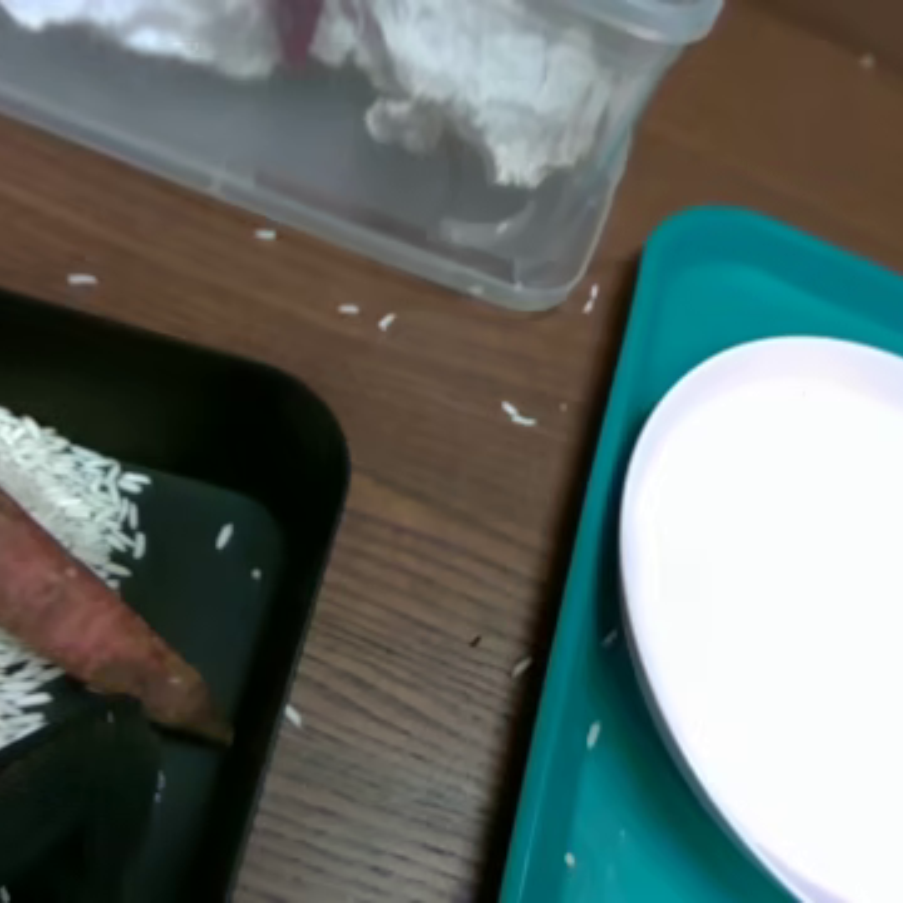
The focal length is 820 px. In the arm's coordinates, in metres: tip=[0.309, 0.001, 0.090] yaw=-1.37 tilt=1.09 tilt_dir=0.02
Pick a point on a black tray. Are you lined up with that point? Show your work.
Black tray: pixel (204, 417)
Where the gripper would land if lowered vertically: (390, 860)
Gap right in the picture ≈ -0.057 m
Gap up in the picture ≈ 0.083 m
Picture right, in the arm's axes = (cos(yaw), sin(yaw)) = (cos(-1.37), sin(-1.37)) = (0.199, -0.980)
Picture up, in the arm's axes = (-sin(yaw), cos(yaw)) = (0.980, 0.199)
Move = gap right × picture right + gap up × picture up = -0.057 × (0.199, -0.980) + 0.083 × (0.980, 0.199) = (0.070, 0.072) m
New position = tip + move = (0.309, 0.001) + (0.070, 0.072) = (0.379, 0.073) m
Length of the move = √(0.070² + 0.072²) = 0.100 m
Lined up (within 0.02 m)? 0.100 ≥ 0.02, so no
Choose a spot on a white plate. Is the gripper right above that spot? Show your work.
White plate: pixel (884, 578)
Where the gripper would land if lowered vertically: (390, 860)
Gap right in the picture ≈ 0.140 m
Gap up in the picture ≈ 0.084 m
Picture right, in the arm's axes = (cos(yaw), sin(yaw)) = (cos(-1.37), sin(-1.37)) = (0.199, -0.980)
Picture up, in the arm's axes = (-sin(yaw), cos(yaw)) = (0.980, 0.199)
Move = gap right × picture right + gap up × picture up = 0.140 × (0.199, -0.980) + 0.084 × (0.980, 0.199) = (0.110, -0.120) m
New position = tip + move = (0.309, 0.001) + (0.110, -0.120) = (0.419, -0.119) m
Length of the move = √(0.110² + (-0.120)²) = 0.163 m
Lined up (within 0.02 m)? 0.163 ≥ 0.02, so no
